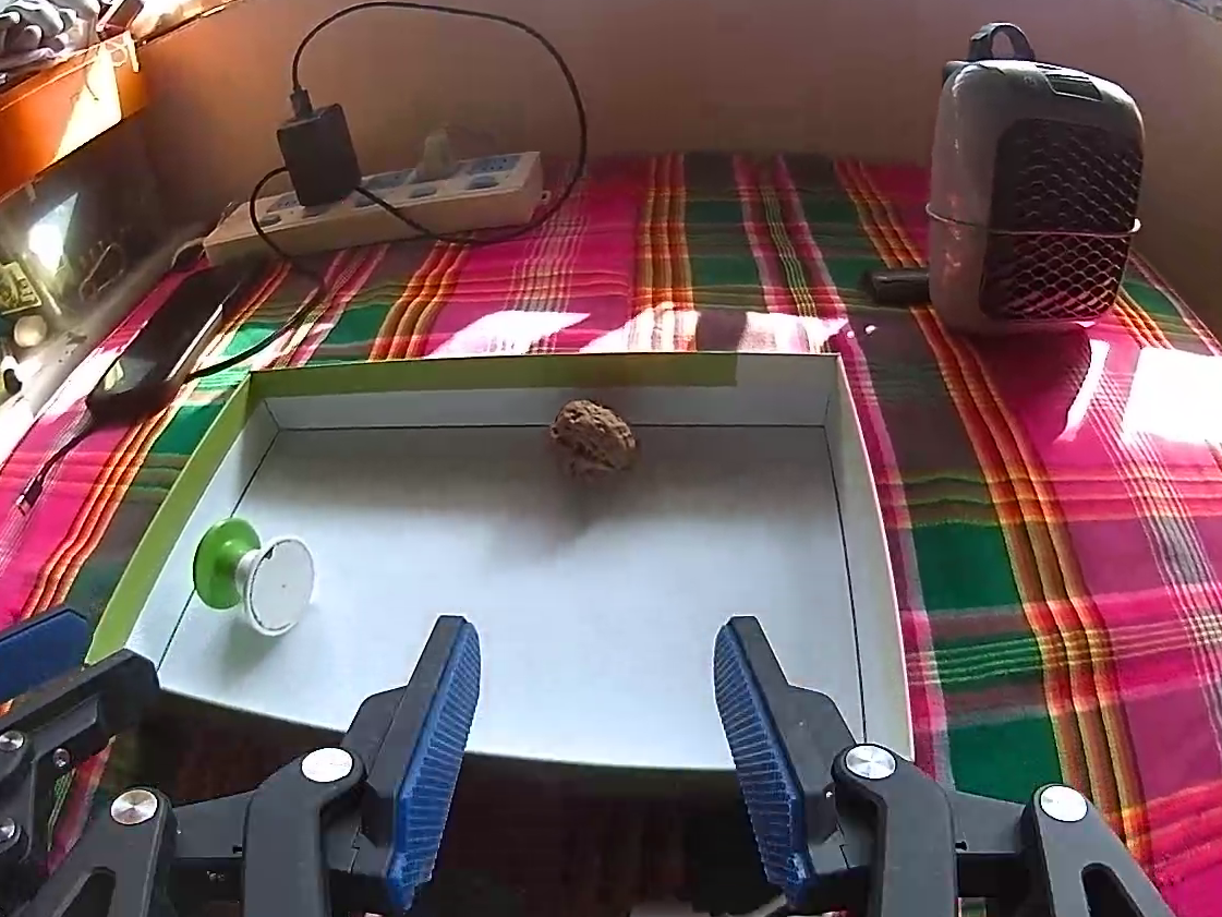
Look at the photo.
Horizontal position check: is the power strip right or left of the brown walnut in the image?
Left
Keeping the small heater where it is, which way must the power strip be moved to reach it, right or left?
Right
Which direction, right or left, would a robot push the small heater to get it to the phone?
Left
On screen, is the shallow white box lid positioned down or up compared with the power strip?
Down
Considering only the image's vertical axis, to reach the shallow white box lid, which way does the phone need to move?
Down
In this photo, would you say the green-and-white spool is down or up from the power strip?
Down
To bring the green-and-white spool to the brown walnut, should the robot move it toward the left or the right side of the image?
Right
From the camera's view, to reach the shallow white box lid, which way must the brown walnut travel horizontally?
Right
